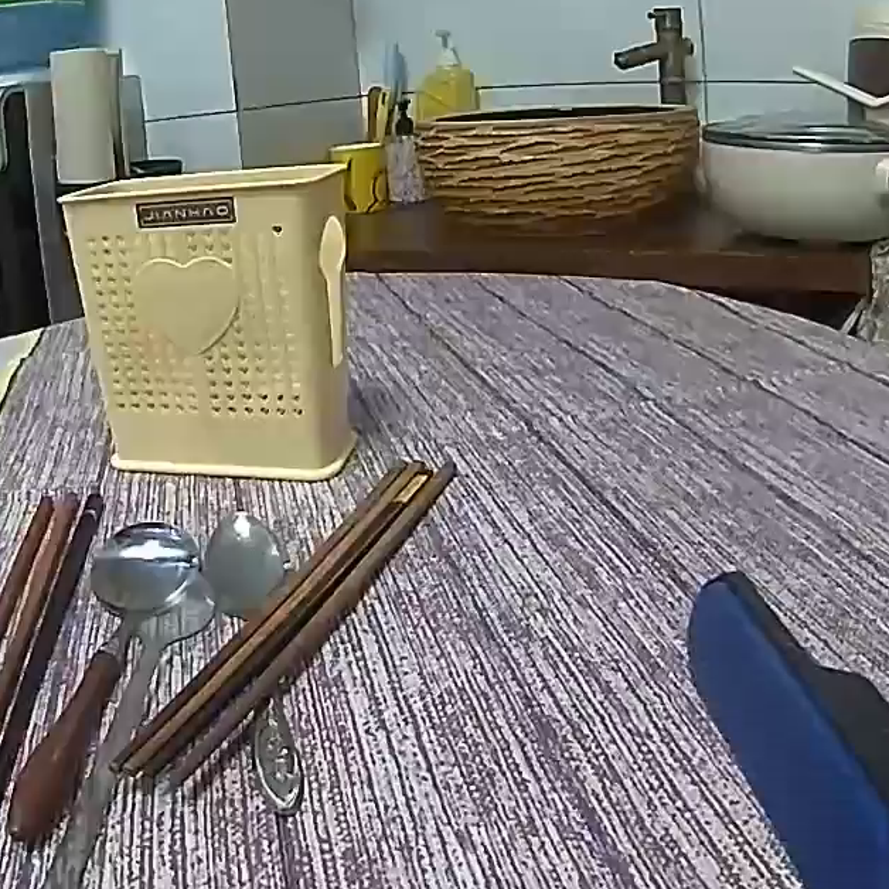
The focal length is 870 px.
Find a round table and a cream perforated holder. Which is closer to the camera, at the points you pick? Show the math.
Round table: at (477, 835), depth ~ 21.1 cm
Cream perforated holder: at (215, 326), depth ~ 43.5 cm
Comparison: 21.1 < 43.5
Answer: round table
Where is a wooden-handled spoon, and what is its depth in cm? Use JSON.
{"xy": [109, 666], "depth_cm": 29.6}
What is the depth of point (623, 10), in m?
1.255
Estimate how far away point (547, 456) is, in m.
0.447
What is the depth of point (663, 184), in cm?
99.3
